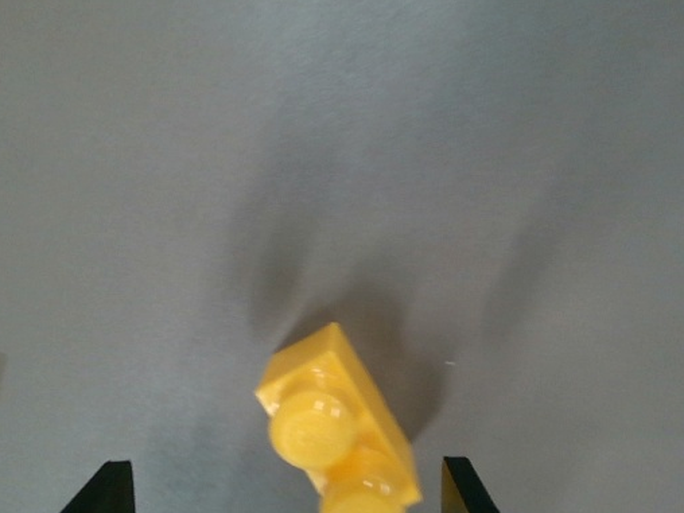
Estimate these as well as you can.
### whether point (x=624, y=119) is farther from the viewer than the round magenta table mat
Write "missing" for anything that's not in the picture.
missing

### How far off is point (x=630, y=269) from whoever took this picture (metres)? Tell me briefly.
About 0.202 meters.

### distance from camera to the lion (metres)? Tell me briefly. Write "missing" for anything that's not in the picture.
missing

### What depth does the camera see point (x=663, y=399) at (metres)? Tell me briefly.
Maybe 0.209 meters.

